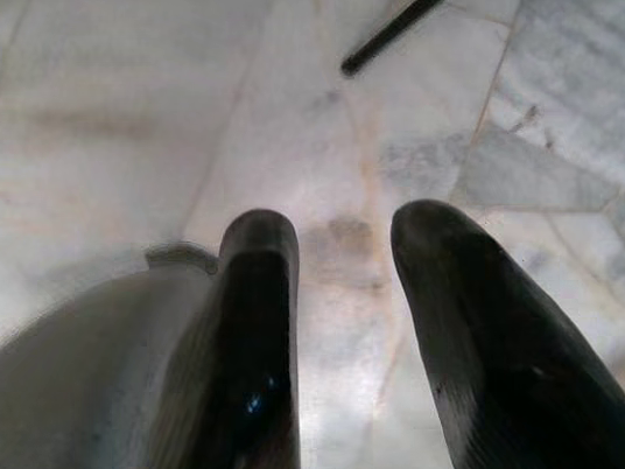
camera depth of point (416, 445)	642 mm.
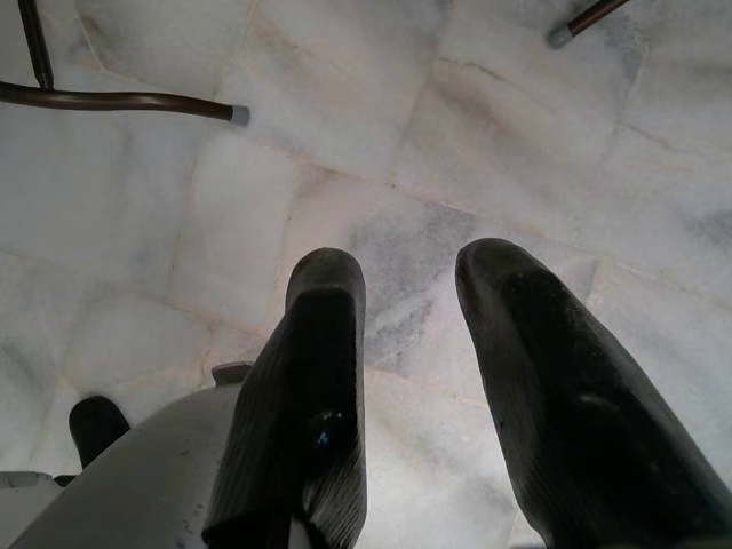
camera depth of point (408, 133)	656 mm.
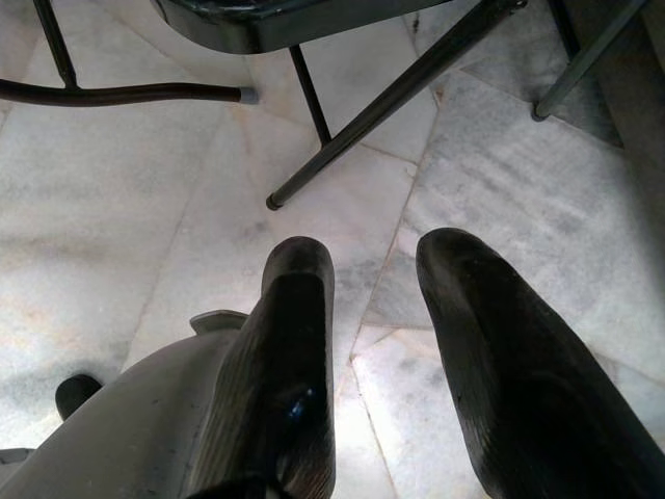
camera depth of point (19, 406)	629 mm.
